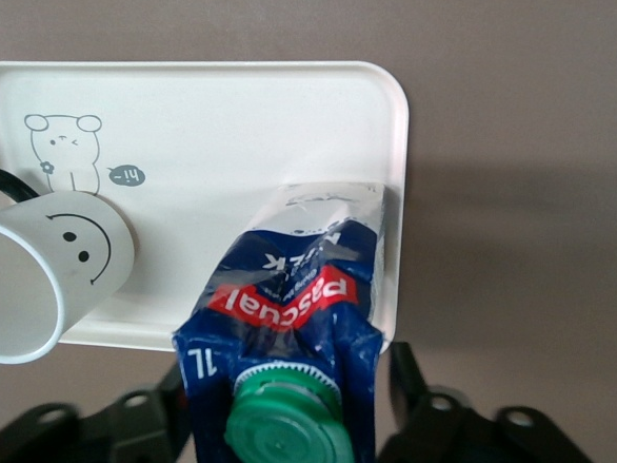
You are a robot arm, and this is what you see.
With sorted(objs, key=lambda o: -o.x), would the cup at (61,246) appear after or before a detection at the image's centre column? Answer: After
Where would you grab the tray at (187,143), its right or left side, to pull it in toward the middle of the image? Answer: Right
